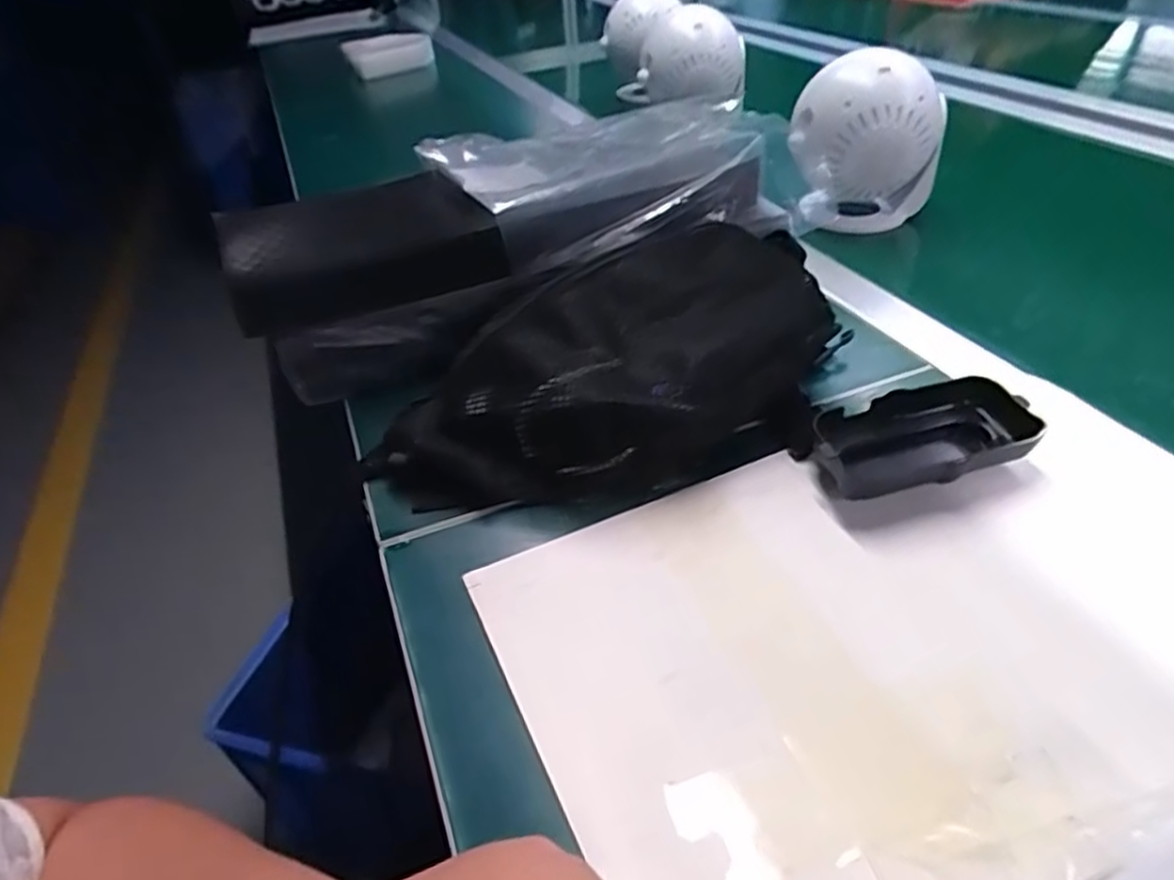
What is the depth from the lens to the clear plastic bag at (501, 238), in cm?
51.5
